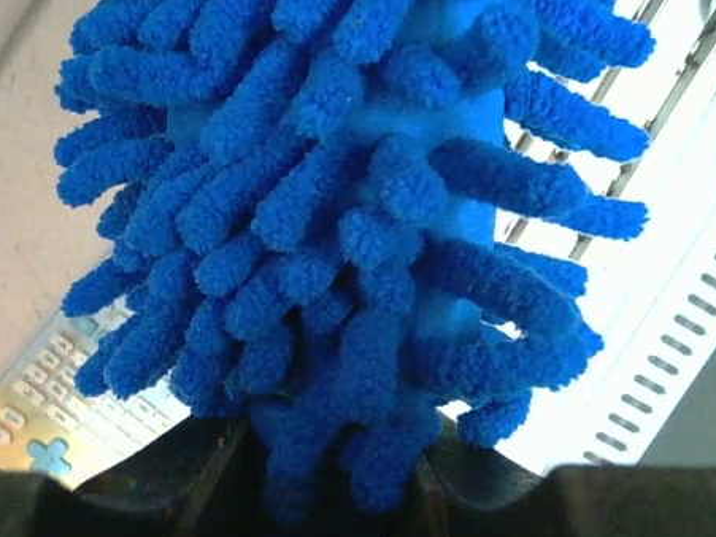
Question: Tell me the depth offset from the spot at [259, 99] to the spot at [81, 270].
Answer: About 17.9cm

Question: Tell me the depth offset from the spot at [367, 204] to the spot at [580, 304].
Answer: About 20.6cm

Question: What's the camera's distance to the spot at [235, 159]?
Answer: About 8.8cm

Question: how far away is the spot at [367, 204] from the spot at [297, 531]
Answer: About 5.0cm

Question: How far back from the lens is the spot at [194, 218]?
Answer: About 8.6cm

Question: So is the spot at [297, 531] further from the camera than 20cm, would you say?
Answer: No

Question: how far away is the spot at [81, 270] from the spot at [259, 99]
Answer: About 21.0cm

Question: Estimate the distance that separates the spot at [235, 159] and the spot at [580, 304].
Answer: About 23.8cm

